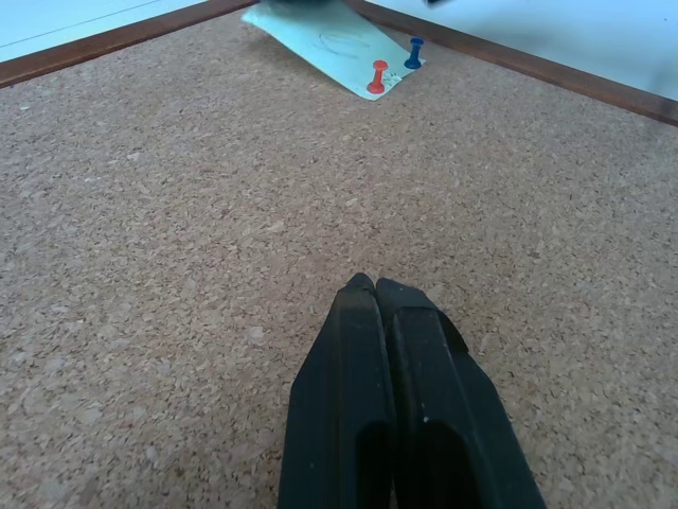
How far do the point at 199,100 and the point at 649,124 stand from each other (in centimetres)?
18.8

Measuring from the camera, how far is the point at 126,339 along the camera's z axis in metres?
0.098

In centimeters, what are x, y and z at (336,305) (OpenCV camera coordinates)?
(-0.1, 1.0, 8.6)

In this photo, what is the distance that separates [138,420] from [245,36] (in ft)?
0.636

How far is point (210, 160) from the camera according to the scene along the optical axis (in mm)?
144

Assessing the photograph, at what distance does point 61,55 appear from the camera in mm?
188

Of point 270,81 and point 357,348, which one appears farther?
point 270,81

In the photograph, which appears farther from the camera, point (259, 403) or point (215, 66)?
point (215, 66)

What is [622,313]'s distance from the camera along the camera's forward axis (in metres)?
0.111

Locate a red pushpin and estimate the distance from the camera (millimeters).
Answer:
[378,77], 177 millimeters

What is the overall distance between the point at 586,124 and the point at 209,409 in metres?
0.178

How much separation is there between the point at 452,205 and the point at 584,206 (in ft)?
0.147

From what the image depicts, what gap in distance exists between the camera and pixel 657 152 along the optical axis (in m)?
0.160

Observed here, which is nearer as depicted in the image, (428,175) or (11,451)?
(11,451)

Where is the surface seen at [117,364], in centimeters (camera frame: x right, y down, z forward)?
(-5.1, 2.4, 9.4)

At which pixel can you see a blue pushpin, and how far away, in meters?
(415, 51), 0.194 meters

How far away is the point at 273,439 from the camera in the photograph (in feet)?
0.281

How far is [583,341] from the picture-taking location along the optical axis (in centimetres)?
10.4

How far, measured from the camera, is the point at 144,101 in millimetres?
168
